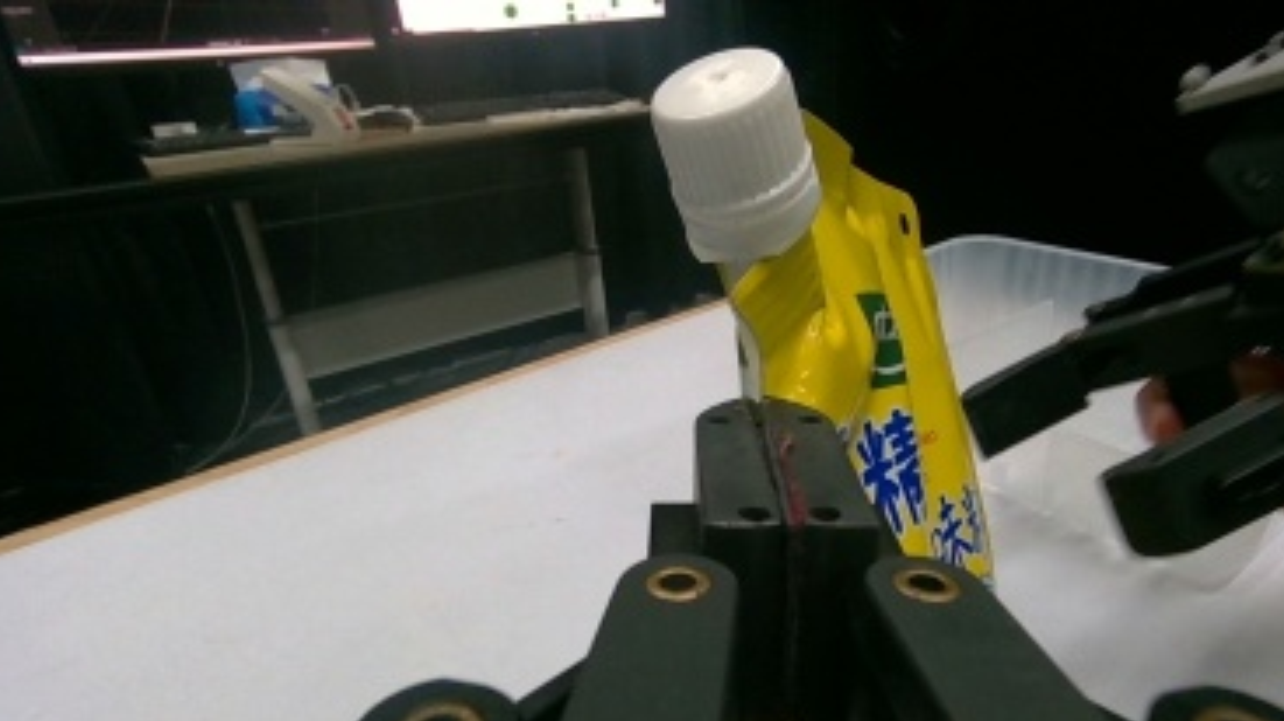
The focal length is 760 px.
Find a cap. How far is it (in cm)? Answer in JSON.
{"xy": [743, 148], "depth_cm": 10.1}
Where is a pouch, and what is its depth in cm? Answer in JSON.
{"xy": [886, 376], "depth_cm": 13.8}
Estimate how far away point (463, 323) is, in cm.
181.0
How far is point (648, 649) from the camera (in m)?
0.06
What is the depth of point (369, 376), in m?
1.76
